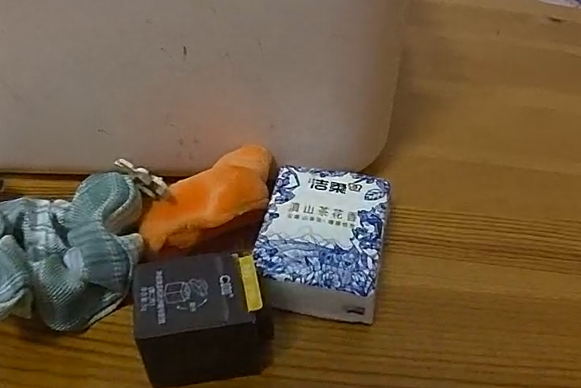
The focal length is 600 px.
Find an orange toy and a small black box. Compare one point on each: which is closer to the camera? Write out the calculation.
Orange toy: at (229, 195), depth ≈ 22.1 cm
Small black box: at (202, 325), depth ≈ 18.2 cm
Depths: 18.2 < 22.1
Closer to the camera: small black box
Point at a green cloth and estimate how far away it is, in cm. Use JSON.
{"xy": [60, 263], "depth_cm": 20.6}
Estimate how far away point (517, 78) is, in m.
0.323
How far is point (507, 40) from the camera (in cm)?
35.6
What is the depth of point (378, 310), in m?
0.219
